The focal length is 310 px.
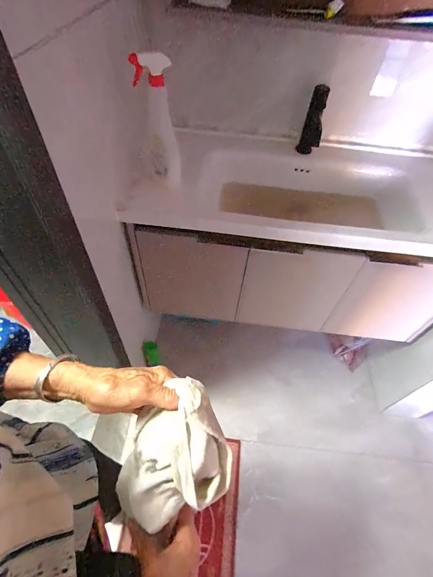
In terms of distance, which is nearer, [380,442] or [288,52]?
[288,52]

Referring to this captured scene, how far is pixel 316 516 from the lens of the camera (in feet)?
3.932

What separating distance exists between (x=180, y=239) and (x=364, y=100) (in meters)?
0.710

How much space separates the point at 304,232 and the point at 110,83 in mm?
550

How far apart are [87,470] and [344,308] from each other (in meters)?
0.876

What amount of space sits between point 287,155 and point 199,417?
94.6cm

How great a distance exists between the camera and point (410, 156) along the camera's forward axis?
1014mm

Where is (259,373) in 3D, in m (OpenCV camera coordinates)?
(0.206, 0.404, 1.451)

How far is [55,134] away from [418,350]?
1469 millimetres

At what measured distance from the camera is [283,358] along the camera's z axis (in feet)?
4.888

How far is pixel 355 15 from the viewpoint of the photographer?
0.749m

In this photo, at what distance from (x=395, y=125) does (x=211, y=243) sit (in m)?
0.729

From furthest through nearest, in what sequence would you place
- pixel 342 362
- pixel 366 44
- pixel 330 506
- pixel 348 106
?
pixel 342 362 > pixel 330 506 > pixel 348 106 > pixel 366 44

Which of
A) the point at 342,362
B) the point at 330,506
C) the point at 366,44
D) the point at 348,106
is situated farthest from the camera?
the point at 342,362

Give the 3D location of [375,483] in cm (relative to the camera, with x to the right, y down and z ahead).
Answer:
(64.2, 78.8, 123.5)

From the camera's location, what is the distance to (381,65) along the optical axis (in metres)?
0.837

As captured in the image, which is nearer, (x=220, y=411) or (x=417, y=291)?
(x=417, y=291)

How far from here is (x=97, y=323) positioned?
766 mm

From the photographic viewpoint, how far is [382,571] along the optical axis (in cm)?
110.6

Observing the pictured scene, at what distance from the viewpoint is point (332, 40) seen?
31.44 inches

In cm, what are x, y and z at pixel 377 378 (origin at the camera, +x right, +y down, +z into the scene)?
(72.7, 40.7, 138.4)

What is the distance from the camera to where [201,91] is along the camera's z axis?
0.948 m

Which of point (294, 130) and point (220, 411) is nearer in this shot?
point (294, 130)
